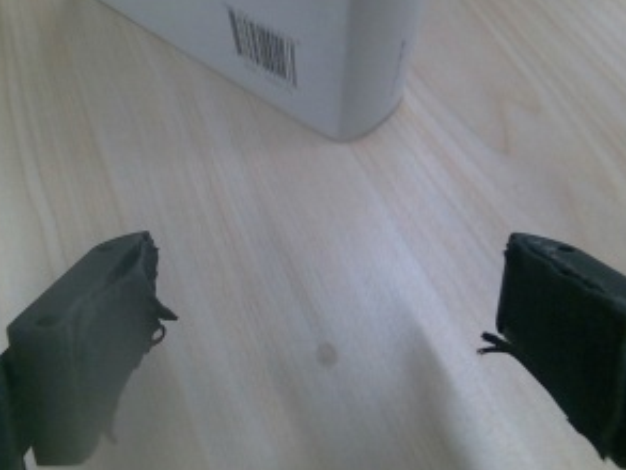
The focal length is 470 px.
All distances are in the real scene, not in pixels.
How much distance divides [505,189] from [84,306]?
13.7 cm

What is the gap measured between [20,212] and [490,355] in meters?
0.160

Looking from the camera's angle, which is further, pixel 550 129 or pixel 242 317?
pixel 550 129

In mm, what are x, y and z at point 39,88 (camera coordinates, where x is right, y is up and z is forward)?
(-109, 58, 177)

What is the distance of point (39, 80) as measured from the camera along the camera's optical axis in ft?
0.588

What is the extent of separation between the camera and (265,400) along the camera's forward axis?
0.131m

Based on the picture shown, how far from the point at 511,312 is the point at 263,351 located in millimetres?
71

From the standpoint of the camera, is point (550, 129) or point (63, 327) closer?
point (63, 327)

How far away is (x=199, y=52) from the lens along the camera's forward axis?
0.578ft

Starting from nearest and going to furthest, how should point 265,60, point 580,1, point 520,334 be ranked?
point 520,334
point 265,60
point 580,1

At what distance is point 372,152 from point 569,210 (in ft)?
0.219

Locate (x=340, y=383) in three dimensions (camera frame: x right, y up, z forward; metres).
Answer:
(0.008, -0.042, 0.133)

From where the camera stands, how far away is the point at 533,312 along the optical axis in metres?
0.088

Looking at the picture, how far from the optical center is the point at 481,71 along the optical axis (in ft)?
0.591

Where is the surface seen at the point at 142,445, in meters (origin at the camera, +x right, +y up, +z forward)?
(-0.047, -0.058, 0.126)

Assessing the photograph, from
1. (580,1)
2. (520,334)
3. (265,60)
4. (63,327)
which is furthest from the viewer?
(580,1)

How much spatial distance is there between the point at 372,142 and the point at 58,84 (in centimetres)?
12.6

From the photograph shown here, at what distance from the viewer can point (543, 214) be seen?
0.156 meters

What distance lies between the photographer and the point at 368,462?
0.411 feet

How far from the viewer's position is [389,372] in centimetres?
13.5

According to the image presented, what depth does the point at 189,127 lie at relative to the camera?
17.0 cm

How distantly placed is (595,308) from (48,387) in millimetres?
82

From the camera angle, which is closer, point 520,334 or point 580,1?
point 520,334
